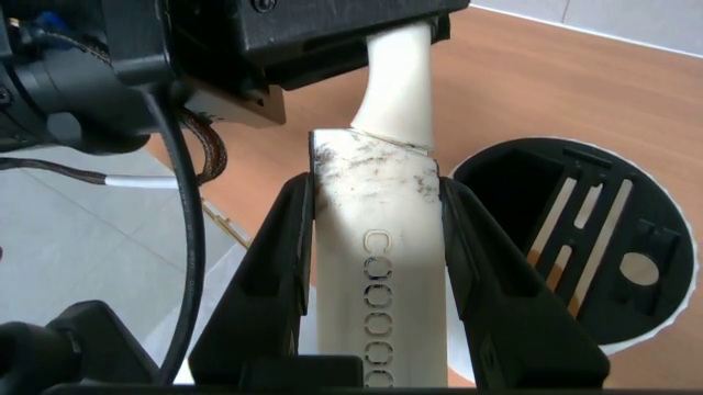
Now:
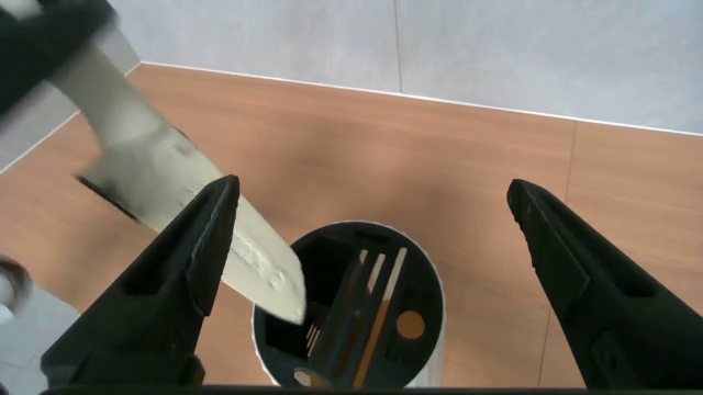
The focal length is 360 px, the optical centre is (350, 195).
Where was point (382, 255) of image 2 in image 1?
[598, 185]
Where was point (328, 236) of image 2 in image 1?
[528, 151]
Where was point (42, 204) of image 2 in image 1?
hidden
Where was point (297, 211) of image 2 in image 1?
hidden
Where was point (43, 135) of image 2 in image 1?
hidden
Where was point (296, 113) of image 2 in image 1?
hidden
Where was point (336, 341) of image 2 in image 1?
[543, 268]
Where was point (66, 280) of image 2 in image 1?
hidden
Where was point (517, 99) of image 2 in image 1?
out of view
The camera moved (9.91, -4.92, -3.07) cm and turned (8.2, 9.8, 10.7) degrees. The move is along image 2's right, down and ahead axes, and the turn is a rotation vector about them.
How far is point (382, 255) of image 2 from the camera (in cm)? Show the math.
Same point in image 1: (598, 185)
Lens distortion: small
Without the rotation = (598, 185) rotated by (-8.2, -9.8, -10.7) degrees = (515, 199)
Shift in x = 515 - 382 = 133 px
Pixels from centre = 515 - 350 = 165 px
Depth = (focal length * move right - pixels from centre * move ahead) / shift = (360 * 9.91 - 165 * (-3.07)) / 133 = (3567.6 - (-506.55)) / 133 = 4074.15 / 133 = 30.6 cm
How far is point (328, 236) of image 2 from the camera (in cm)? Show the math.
Same point in image 1: (528, 151)
Lens distortion: small
Without the rotation = (528, 151) rotated by (-8.2, -9.8, -10.7) degrees = (450, 179)
Shift in x = 450 - 328 = 122 px
Pixels from centre = 450 - 350 = 100 px
Depth = (focal length * move right - pixels from centre * move ahead) / shift = (360 * 9.91 - 100 * (-3.07)) / 122 = (3567.6 - (-307)) / 122 = 3874.6 / 122 = 31.8 cm
